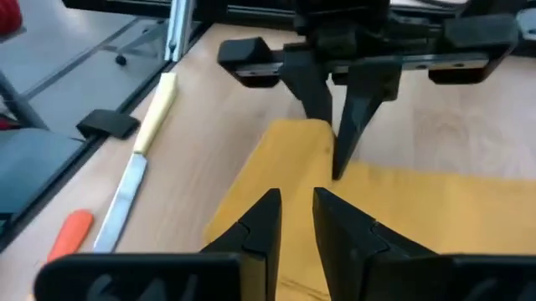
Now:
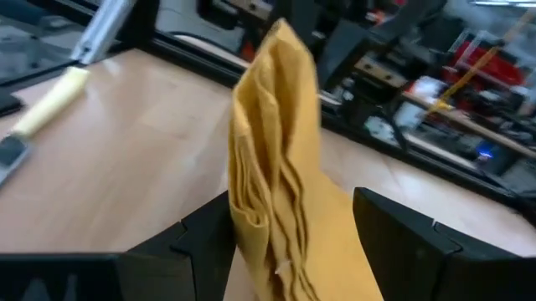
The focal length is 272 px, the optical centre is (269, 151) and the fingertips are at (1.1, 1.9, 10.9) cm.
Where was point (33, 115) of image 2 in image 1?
[143, 133]
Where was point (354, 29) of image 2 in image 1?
out of view
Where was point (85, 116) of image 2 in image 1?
[181, 116]
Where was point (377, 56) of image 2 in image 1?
out of view
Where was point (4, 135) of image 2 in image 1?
[131, 155]
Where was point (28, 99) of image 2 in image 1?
[141, 115]
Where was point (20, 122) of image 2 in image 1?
[136, 141]
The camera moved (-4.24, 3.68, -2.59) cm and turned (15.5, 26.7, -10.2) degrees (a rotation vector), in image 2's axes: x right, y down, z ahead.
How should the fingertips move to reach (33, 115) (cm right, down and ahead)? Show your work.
In image 1: (143, 133)
Lens distortion: small
Without the rotation = (143, 133) rotated by (-15.5, -26.7, 10.2) degrees = (-75, 169)
Parallax in x = -75 - 33 = -108 px
Pixels from centre = -75 - 269 = -344 px
Depth = (focal length * move right - pixels from centre * move ahead) / parallax = (272 * (-4.24) - (-344) * (-2.59)) / (-108) = (-1153.28 - 890.96) / (-108) = -2044.24 / (-108) = 18.9 cm
Right of the camera ~ -16.6 cm
Down from the camera ~ -2.5 cm
Offset = (right, down, depth) - fingertips = (-16.6, -2.5, 18.9) - (1.1, 1.9, 10.9) = (-17.7, -4.4, 8.0) cm
If I closed now, would that point be between the fingertips? no
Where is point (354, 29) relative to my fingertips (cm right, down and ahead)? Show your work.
In image 1: out of view, so can't triangulate
Depth ~ 17.9 cm
Right of the camera = (x - centre x) * depth / focal length = (354 - 269) * 17.9 / 272 = 5.6 cm
Down from the camera = (y - centre y) * depth / focal length = (29 - 151) * 17.9 / 272 = -8.0 cm
Offset = (right, down, depth) - fingertips = (5.6, -8.0, 17.9) - (1.1, 1.9, 10.9) = (4.5, -9.9, 7.0) cm
If I closed now, would that point be between the fingertips? no
